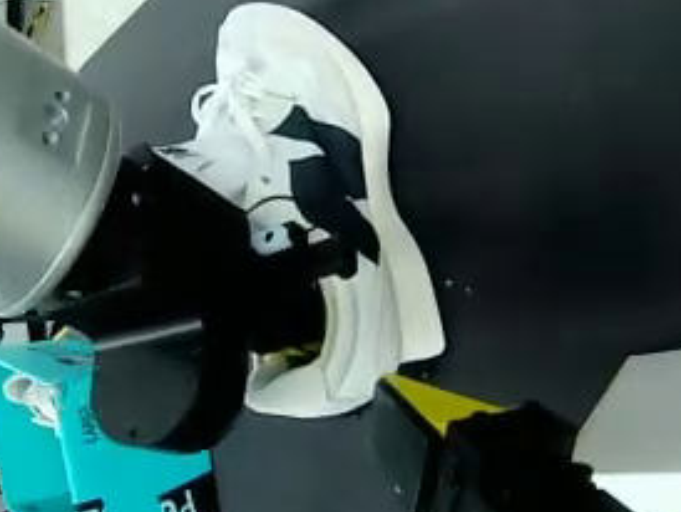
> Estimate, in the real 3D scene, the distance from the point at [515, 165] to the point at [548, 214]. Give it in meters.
Roughly 0.034 meters
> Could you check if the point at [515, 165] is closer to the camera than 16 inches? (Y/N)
Y
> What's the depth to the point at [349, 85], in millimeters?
Roughly 322 millimeters
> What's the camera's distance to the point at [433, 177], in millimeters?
Roughly 331 millimeters
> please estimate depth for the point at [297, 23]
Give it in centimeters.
Roughly 32.5 centimeters
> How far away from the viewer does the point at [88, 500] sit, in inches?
Roughly 16.1 inches
